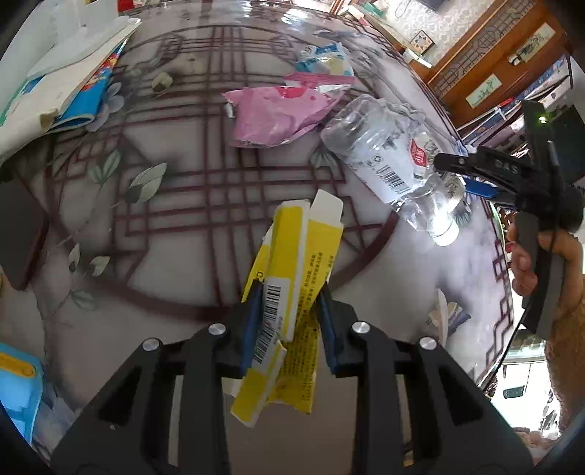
Comparing the crushed yellow carton at (289, 293) with pixel (307, 51), the object at greater depth is pixel (307, 51).
The distance from the camera to pixel (288, 102) comes out to 16.3 centimeters.
Pixel (196, 80) appears at a camera distance of 19.4 centimeters.
Measured from the camera, pixel (410, 304) sits behind pixel (361, 356) by 11.7 centimeters.
The 3D distance between the crushed yellow carton at (289, 293) and pixel (361, 356) comes to 4.6 centimeters.
The distance from pixel (386, 254) to pixel (398, 202) is 5.1 centimeters.
In camera coordinates, pixel (398, 202) has a depth of 19.4 centimeters.
From where the picture was taken, pixel (386, 254) is about 19.1 centimeters away.
